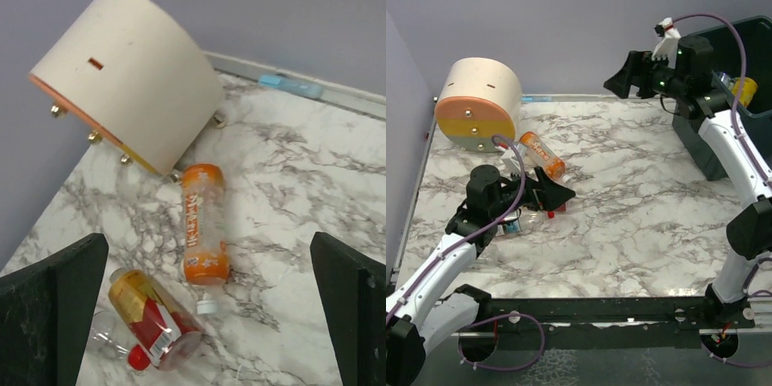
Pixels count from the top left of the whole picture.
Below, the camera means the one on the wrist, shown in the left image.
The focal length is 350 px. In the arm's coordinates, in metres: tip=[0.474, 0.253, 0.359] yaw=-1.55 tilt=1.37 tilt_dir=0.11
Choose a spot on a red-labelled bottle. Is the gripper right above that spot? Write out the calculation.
Red-labelled bottle: pixel (149, 317)
Going straight down, the gripper lands at: (330, 326)
Gap right in the image ≈ -0.222 m
Gap up in the image ≈ 0.016 m
Image right, in the arm's axes = (cos(yaw), sin(yaw)) = (cos(-1.55), sin(-1.55)) = (0.021, -1.000)
Image up, in the arm's axes = (-sin(yaw), cos(yaw)) = (1.000, 0.021)
Move = gap right × image right + gap up × image up = -0.222 × (0.021, -1.000) + 0.016 × (1.000, 0.021) = (0.011, 0.222) m
Target = tip + move = (0.474, 0.253) + (0.011, 0.222) = (0.485, 0.475) m
Length of the move = √(0.011² + 0.222²) = 0.222 m
Lined up (within 0.02 m)? 0.222 ≥ 0.02, so no
